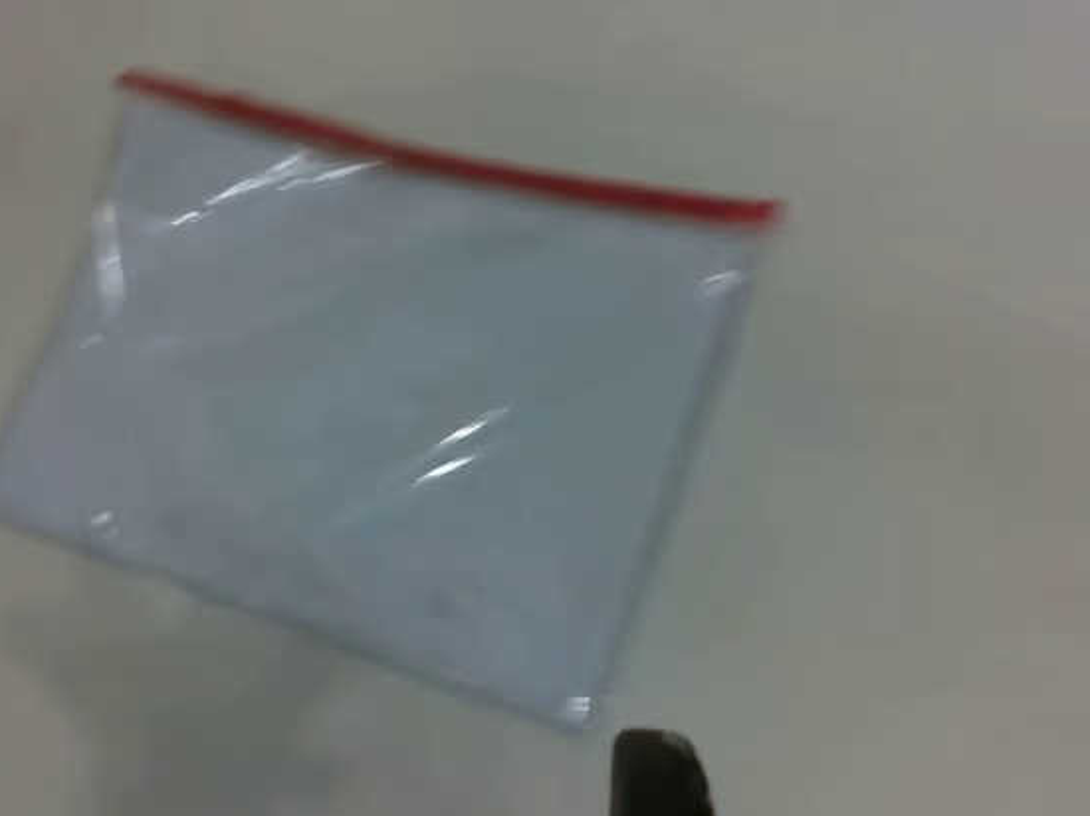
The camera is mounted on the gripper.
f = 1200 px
0.6 m wide hole, the bag pass or not
True or false?
True.
Tell me the distance between the bag @ column 377, row 399 and the zipper @ column 456, row 163. Give it in m.
Roughly 0.120 m.
